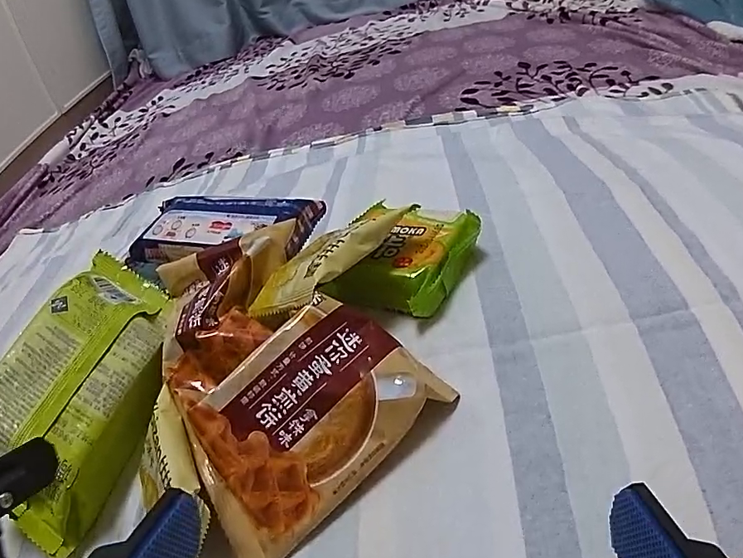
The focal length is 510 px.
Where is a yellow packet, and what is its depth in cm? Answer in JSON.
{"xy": [334, 252], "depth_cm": 20.3}
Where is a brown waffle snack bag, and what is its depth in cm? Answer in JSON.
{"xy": [297, 424], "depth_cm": 17.7}
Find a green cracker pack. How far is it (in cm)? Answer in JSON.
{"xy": [76, 383], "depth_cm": 19.4}
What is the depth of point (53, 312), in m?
0.203
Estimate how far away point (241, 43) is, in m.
1.231
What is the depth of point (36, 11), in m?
0.840
